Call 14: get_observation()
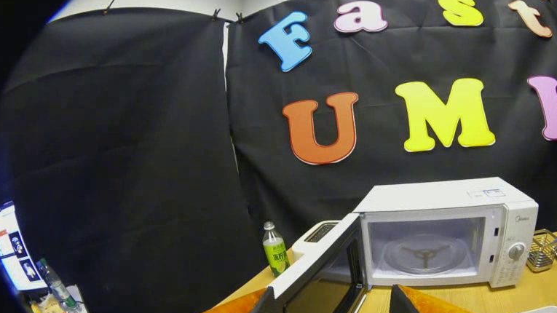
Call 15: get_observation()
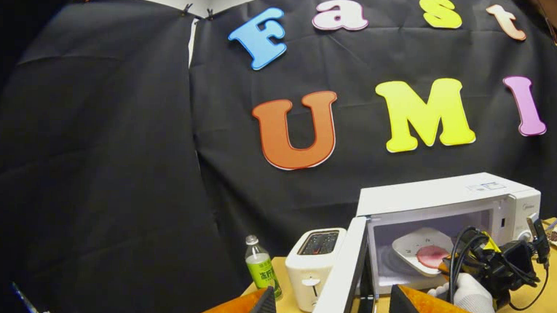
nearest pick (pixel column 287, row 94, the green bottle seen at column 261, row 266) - The green bottle seen at column 261, row 266
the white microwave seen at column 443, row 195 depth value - 387 millimeters
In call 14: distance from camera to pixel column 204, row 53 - 963 millimeters
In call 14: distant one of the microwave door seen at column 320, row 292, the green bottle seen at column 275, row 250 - The green bottle
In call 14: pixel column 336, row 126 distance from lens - 849 millimeters
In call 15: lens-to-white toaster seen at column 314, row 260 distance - 403 millimeters
